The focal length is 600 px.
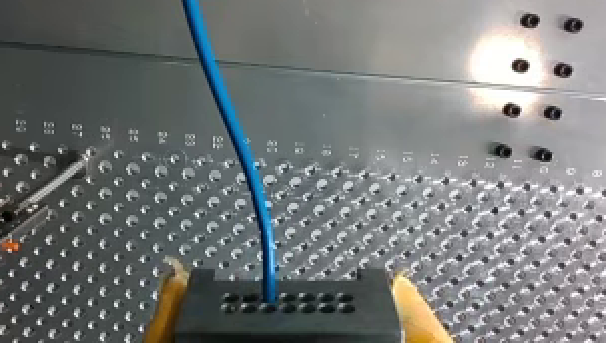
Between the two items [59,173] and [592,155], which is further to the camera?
[592,155]

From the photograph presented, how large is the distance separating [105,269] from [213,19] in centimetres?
20.6

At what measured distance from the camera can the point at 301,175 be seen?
0.446 m

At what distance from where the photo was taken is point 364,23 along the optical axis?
422mm

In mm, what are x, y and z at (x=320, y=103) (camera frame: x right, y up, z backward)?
(12, 48, -434)

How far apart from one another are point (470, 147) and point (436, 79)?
56 mm

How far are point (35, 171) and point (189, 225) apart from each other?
0.118 m

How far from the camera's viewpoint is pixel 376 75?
431mm

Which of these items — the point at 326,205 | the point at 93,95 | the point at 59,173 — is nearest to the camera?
the point at 59,173

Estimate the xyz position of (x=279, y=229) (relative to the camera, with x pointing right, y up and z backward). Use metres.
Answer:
(-0.017, -0.044, -0.455)

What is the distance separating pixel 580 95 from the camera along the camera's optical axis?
0.442 meters

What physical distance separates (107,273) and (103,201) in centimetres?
5.9

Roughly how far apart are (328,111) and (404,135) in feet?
0.191

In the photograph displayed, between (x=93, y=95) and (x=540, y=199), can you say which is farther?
(x=540, y=199)

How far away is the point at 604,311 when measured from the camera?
1.594 feet

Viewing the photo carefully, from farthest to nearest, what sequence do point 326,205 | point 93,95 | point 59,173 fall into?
point 326,205 > point 93,95 > point 59,173

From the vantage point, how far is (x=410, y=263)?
0.467m

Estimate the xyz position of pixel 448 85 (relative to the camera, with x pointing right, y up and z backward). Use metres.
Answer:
(0.102, 0.060, -0.436)

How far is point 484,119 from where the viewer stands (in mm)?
442

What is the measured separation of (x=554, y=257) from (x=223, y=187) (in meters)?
0.260

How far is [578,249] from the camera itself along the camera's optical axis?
47.1cm

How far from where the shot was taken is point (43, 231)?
44.6 cm
